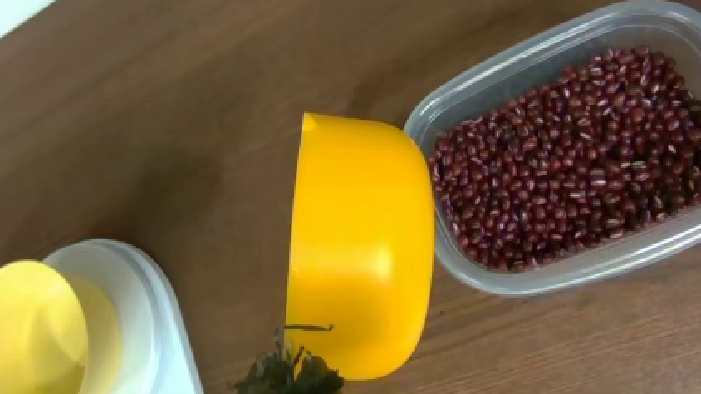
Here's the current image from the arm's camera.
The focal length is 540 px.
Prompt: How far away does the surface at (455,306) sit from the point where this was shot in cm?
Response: 34.7

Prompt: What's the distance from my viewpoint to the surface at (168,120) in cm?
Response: 43.8

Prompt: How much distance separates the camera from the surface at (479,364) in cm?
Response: 33.7

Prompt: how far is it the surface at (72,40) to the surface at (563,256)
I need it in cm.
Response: 46.1

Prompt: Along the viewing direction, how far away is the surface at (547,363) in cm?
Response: 32.7

